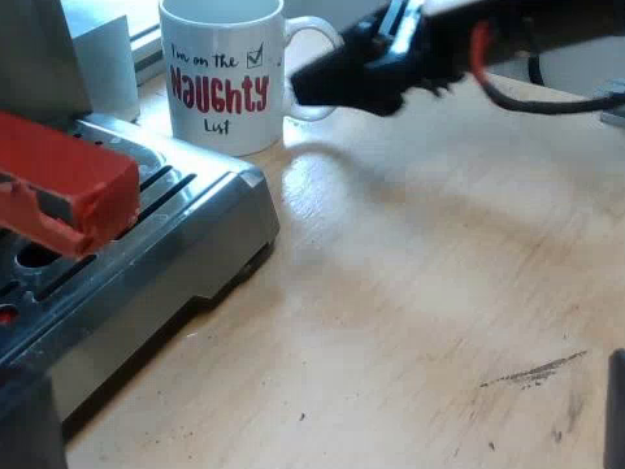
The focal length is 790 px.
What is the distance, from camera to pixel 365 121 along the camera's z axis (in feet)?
1.943

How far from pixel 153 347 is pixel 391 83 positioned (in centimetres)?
19.6

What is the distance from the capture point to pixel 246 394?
37.0 cm

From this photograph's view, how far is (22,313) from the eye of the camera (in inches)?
12.95

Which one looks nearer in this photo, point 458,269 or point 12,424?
point 12,424

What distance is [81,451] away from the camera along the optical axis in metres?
0.342

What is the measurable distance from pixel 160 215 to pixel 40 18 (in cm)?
13.1

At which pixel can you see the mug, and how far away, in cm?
(221, 68), 50.0 cm

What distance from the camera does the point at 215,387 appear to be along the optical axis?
37.3 cm

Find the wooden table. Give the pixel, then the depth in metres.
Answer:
(445,302), 0.427 metres

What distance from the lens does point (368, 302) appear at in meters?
0.425

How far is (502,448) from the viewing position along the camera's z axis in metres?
0.349

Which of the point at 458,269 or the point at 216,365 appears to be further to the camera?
the point at 458,269

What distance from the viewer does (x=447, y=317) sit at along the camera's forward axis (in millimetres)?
417

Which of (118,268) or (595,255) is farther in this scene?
(595,255)

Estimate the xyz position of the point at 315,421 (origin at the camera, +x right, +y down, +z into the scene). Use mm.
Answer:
(1, 85, 358)

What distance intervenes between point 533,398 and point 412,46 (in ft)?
0.648

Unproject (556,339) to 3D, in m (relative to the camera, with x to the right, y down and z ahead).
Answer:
(0.126, 0.054, 0.406)

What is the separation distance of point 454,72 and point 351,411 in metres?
0.216
